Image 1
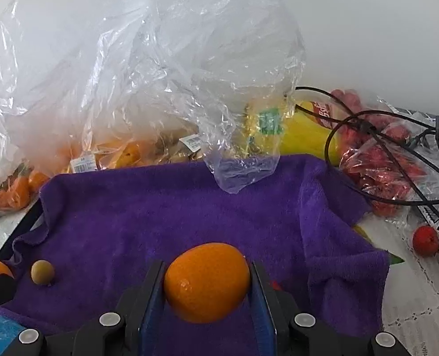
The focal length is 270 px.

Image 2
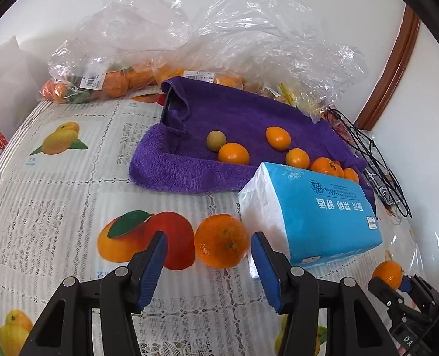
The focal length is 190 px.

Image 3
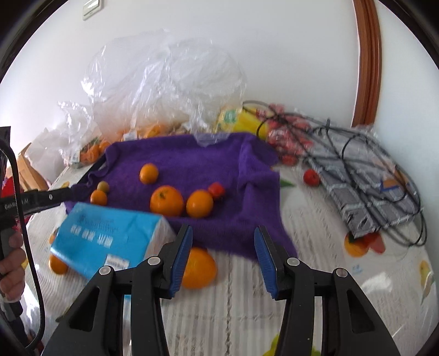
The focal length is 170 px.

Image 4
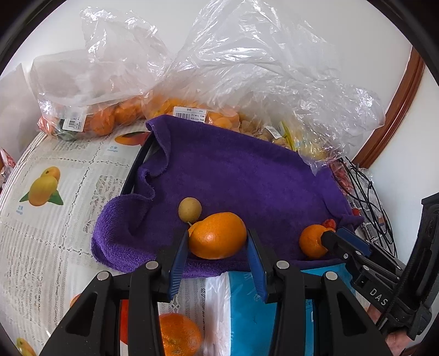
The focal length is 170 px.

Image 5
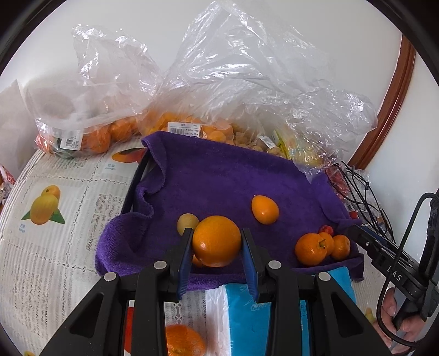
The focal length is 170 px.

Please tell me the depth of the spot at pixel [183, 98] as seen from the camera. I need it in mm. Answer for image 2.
253 millimeters.

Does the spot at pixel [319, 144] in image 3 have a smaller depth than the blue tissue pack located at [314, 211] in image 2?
Nope.

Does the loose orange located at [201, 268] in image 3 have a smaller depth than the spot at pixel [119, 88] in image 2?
Yep.

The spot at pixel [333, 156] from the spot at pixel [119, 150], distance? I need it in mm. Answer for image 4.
311 millimeters.

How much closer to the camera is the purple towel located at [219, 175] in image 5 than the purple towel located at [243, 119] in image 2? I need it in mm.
43 millimeters.

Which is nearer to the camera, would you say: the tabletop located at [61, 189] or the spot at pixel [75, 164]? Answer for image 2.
The tabletop located at [61, 189].

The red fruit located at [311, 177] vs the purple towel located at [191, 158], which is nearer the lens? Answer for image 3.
The red fruit.

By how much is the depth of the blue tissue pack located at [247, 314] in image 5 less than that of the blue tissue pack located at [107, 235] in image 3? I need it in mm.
41 millimeters.

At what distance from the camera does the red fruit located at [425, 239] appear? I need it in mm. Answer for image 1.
180 millimeters.

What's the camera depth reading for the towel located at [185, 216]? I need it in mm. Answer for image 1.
273 millimeters.

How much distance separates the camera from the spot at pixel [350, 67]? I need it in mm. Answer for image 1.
358 millimeters.

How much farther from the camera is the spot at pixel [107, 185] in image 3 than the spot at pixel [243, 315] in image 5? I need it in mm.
169 millimeters.

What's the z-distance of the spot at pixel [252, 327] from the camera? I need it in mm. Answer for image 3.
114 millimeters.

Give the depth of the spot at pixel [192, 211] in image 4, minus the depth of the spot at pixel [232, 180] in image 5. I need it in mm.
-97 millimeters.

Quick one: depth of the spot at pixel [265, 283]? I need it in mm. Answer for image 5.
67 millimeters.

